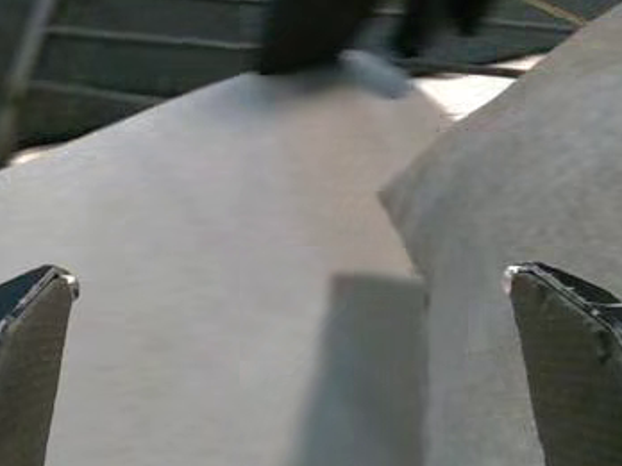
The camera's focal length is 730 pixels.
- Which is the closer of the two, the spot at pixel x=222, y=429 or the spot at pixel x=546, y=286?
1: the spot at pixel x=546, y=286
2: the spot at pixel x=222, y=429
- 1
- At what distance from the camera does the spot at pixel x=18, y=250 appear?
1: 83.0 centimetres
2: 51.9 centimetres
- 2
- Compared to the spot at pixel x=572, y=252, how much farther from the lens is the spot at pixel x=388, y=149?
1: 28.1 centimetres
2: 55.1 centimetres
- 1
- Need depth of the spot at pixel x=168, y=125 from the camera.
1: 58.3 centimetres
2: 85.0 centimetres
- 1
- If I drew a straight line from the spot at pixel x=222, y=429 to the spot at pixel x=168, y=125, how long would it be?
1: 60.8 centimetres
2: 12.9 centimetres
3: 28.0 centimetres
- 3
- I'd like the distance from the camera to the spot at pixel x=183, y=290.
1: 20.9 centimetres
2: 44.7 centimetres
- 2
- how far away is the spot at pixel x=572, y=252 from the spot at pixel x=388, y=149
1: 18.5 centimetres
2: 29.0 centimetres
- 2
